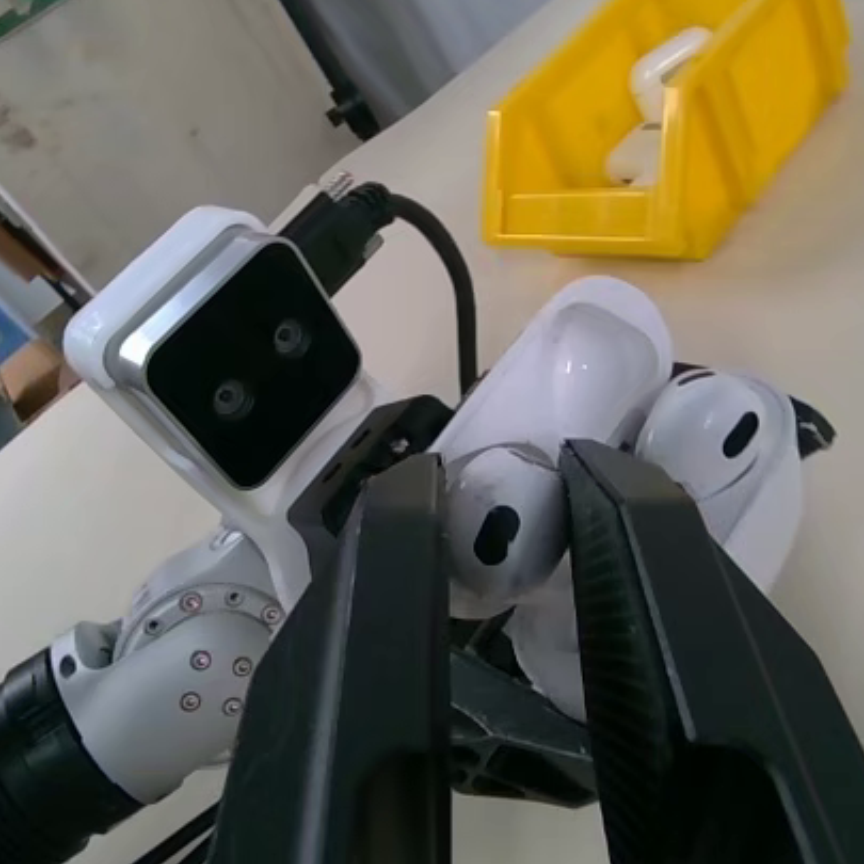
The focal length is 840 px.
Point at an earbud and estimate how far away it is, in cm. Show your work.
Pixel: (491, 538)
Opposite edges: (502, 447), (510, 605)
Size in pixels = √((510 - 502)² + (605 - 447)²) = 158 px
True size ≈ 1.8 cm
Distance = focal length · true size / size in pixels = 840 · 1.8 / 158 = 9.6 cm
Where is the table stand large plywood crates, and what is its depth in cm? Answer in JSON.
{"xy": [112, 92], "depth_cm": 105.0}
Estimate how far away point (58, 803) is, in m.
0.220
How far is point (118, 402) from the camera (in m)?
0.172
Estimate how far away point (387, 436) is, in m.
0.191
